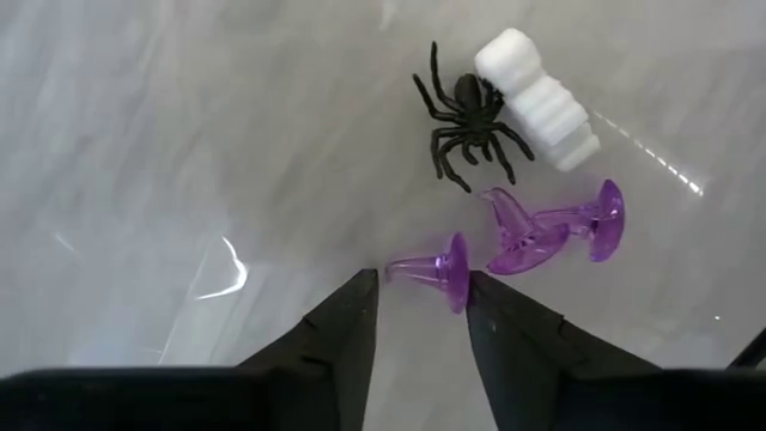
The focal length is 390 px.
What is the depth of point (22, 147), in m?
0.077
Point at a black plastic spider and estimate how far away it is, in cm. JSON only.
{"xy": [474, 115], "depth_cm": 8.9}
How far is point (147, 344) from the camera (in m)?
0.102
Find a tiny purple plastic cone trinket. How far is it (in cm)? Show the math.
Pixel: (594, 220)
Opposite edges: (577, 206), (603, 260)
Size in pixels = sqrt((603 - 577)^2 + (260 - 206)^2) = 60 px
Real size: about 1.7 cm
Depth = focal length * real size / size in pixels = 390 * 1.7 / 60 = 11.1 cm
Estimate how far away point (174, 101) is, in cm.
7.9
